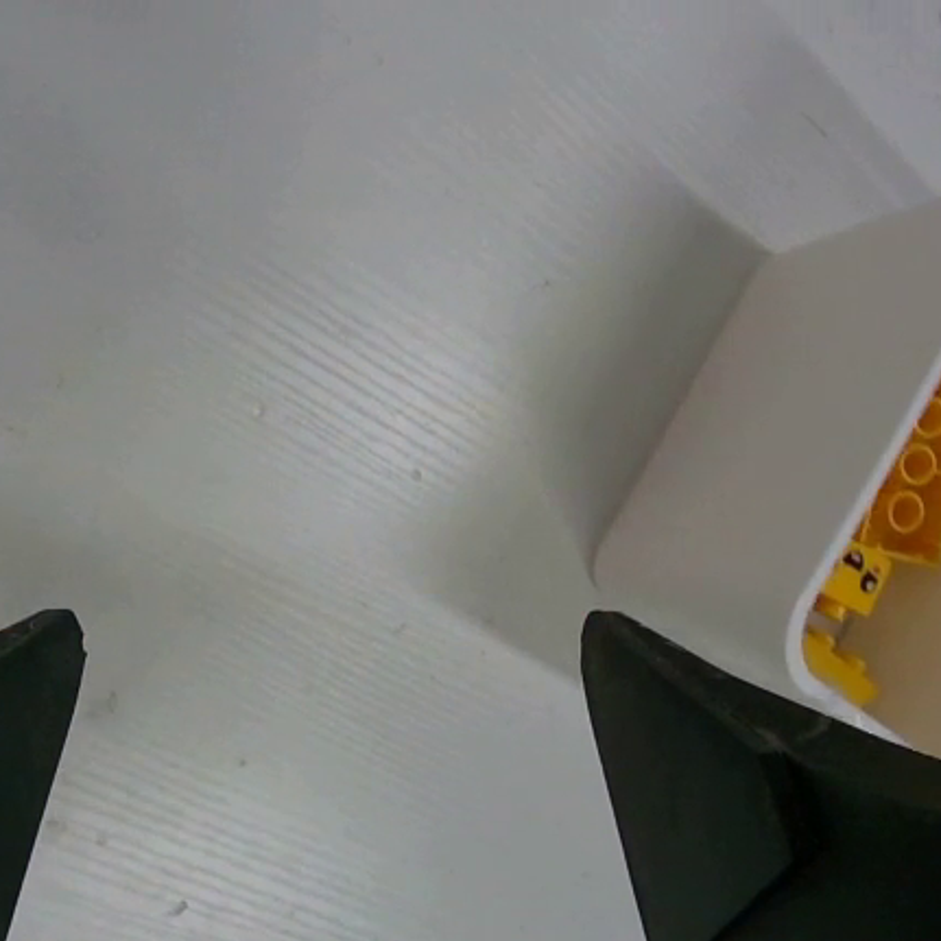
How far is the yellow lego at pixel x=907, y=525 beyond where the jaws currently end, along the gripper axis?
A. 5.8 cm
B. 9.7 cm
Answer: B.
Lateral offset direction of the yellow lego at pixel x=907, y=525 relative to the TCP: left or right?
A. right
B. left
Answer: A.
